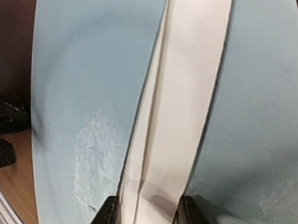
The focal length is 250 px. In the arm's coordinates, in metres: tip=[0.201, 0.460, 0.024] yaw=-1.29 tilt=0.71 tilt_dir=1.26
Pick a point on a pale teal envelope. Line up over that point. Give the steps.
Pale teal envelope: at (79, 48)
Going straight down, the gripper lands at: (157, 203)
Error right in the image ≈ -0.044 m
Error up in the image ≈ 0.068 m
Image right, in the arm's axes = (cos(yaw), sin(yaw)) = (cos(-1.29), sin(-1.29)) = (0.277, -0.961)
Image up, in the arm's axes = (-sin(yaw), cos(yaw)) = (0.961, 0.277)
Move = error right × image right + error up × image up = -0.044 × (0.277, -0.961) + 0.068 × (0.961, 0.277) = (0.053, 0.061) m
Goal = tip + move = (0.201, 0.460) + (0.053, 0.061) = (0.254, 0.521) m
Length of the move = √(0.053² + 0.061²) = 0.081 m
Lined up already (within 0.02 m)? 0.081 ≥ 0.02, so no
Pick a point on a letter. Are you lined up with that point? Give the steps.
Letter: at (189, 77)
Going straight down, the gripper lands at: (157, 203)
Error right in the image ≈ 0.014 m
Error up in the image ≈ 0.054 m
Image right, in the arm's axes = (cos(yaw), sin(yaw)) = (cos(-1.29), sin(-1.29)) = (0.277, -0.961)
Image up, in the arm's axes = (-sin(yaw), cos(yaw)) = (0.961, 0.277)
Move = error right × image right + error up × image up = 0.014 × (0.277, -0.961) + 0.054 × (0.961, 0.277) = (0.056, 0.002) m
Goal = tip + move = (0.201, 0.460) + (0.056, 0.002) = (0.257, 0.462) m
Length of the move = √(0.056² + 0.002²) = 0.056 m
Lined up (within 0.02 m)? 0.056 ≥ 0.02, so no
